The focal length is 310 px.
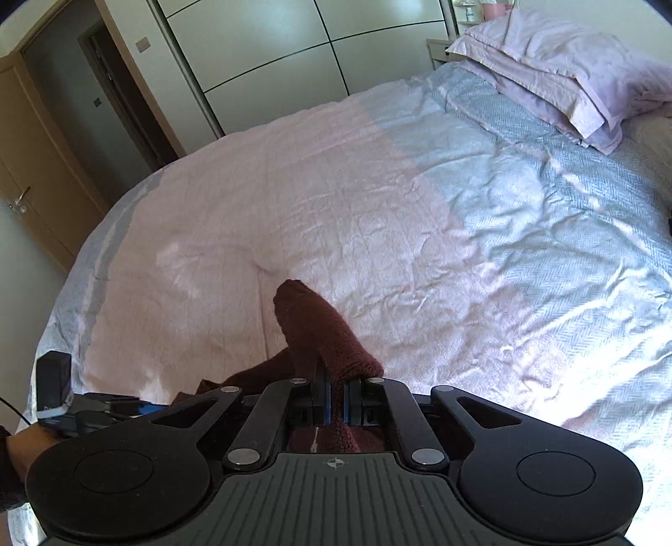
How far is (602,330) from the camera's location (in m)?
0.279

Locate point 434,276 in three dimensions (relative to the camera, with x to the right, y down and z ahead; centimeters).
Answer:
(13.5, -2.3, 42.9)

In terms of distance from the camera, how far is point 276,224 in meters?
0.610

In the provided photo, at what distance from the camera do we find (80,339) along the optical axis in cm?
56.8

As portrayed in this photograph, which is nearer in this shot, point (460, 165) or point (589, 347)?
point (589, 347)

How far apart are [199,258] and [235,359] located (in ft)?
0.942

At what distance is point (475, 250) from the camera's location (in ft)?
1.419

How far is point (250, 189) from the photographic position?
73.4cm

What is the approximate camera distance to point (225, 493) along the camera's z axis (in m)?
0.046

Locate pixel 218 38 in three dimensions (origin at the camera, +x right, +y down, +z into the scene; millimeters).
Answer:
(-713, -1497, 1283)

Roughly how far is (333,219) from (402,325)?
0.267 m

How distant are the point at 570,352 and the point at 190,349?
54.5 centimetres

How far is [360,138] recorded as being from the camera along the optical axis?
760 millimetres

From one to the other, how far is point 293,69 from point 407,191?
155.1 centimetres

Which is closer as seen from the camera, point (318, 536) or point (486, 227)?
point (318, 536)

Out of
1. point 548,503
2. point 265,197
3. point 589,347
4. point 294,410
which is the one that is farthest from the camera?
point 265,197

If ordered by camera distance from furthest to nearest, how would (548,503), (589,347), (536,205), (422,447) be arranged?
(536,205), (589,347), (422,447), (548,503)

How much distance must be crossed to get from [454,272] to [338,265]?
0.181m

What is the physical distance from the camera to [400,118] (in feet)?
2.569

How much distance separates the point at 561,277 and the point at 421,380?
24.0cm

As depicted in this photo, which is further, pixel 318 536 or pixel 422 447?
pixel 422 447

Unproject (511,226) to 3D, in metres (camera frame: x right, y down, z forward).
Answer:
(0.272, -0.105, 0.434)

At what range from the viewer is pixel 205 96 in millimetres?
1555
